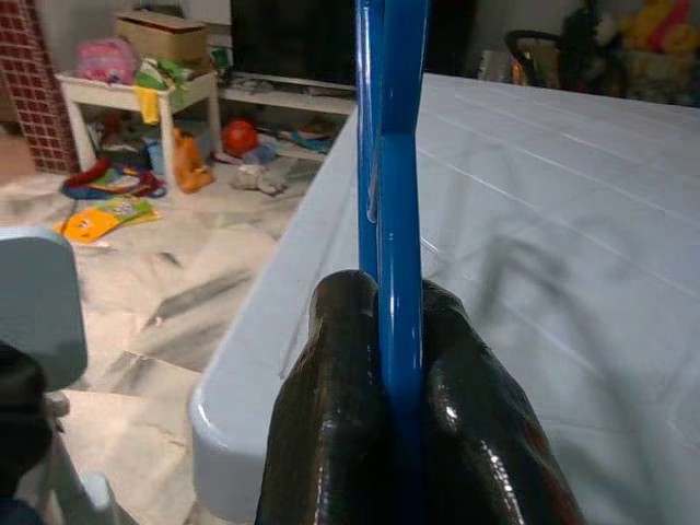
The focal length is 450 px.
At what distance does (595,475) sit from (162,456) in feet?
3.12

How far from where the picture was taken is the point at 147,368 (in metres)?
1.09

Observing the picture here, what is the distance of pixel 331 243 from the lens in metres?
0.25

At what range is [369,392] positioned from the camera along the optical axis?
60 mm

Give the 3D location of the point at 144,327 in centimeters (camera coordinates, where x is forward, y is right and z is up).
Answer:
(120.0, -56.3, -18.1)

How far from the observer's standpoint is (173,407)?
1.00m

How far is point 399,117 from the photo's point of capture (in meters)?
0.08

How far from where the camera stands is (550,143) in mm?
477

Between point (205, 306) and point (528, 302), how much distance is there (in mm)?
1192

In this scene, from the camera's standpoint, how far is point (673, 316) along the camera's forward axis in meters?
0.23

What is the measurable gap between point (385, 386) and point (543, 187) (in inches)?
13.56

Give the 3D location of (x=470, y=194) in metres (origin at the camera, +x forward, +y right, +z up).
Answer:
(0.334, 0.087, 0.049)

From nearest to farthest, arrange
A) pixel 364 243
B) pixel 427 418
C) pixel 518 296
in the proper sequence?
1. pixel 427 418
2. pixel 364 243
3. pixel 518 296

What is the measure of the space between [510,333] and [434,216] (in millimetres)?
112

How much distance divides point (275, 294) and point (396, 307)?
143 millimetres

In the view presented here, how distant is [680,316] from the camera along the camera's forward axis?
230 millimetres

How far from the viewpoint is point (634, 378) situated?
7.37 inches

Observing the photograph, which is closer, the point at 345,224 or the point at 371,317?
the point at 371,317

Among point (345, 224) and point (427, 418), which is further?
point (345, 224)

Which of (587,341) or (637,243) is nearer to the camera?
(587,341)

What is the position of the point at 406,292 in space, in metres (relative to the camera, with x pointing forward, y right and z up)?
(0.068, 0.008, -0.005)

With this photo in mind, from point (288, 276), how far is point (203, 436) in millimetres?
91

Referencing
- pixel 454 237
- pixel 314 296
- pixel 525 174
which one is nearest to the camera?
pixel 314 296
